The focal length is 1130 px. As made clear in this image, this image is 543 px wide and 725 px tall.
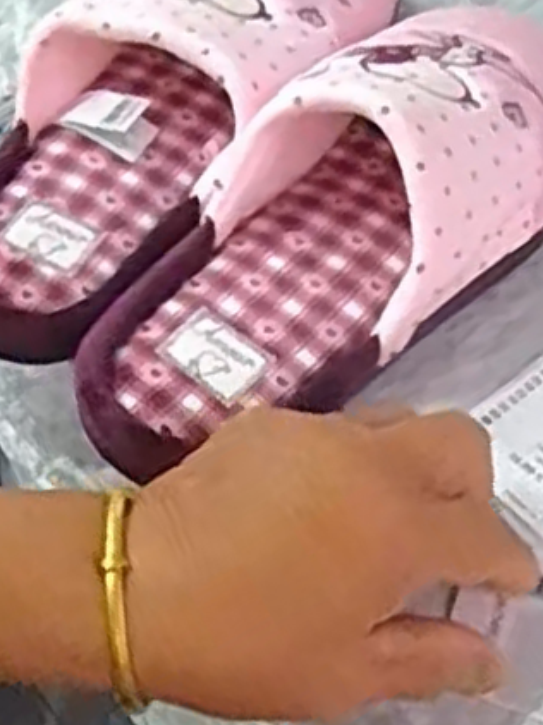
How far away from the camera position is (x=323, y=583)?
1.028ft

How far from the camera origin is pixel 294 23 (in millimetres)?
453

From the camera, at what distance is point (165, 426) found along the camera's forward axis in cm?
38.4

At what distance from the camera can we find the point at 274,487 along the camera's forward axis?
1.083 ft

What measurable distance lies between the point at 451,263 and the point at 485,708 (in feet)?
0.47

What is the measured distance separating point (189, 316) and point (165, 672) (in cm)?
14.0

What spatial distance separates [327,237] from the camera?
1.411 feet

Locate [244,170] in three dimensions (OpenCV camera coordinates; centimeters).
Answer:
(-1.0, -7.1, 41.5)

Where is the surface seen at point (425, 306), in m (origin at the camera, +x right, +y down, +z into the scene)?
(0.054, -0.020, 0.403)

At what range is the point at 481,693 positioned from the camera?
1.187 feet

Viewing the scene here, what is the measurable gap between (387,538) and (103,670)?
0.280 feet

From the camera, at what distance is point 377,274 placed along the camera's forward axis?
420mm

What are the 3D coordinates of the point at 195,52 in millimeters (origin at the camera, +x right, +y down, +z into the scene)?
(-29, -118, 422)

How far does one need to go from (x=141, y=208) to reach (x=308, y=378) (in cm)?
10.0

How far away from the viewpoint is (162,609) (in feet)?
1.00

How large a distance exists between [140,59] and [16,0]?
0.326ft

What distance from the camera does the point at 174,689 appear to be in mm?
313

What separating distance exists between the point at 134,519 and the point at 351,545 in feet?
0.20
